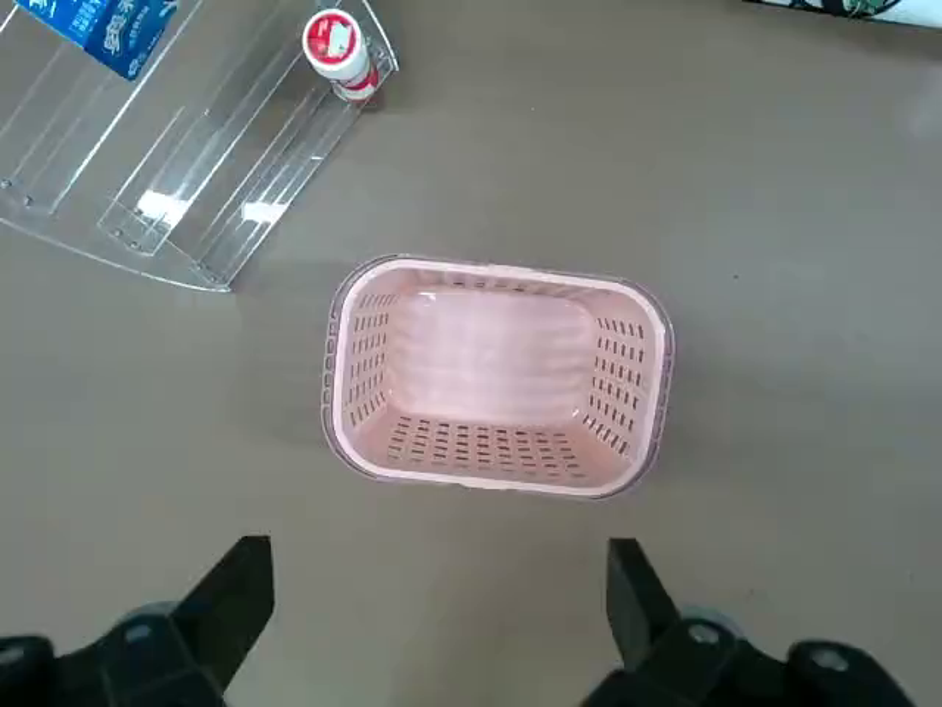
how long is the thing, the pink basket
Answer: ~0.301m.
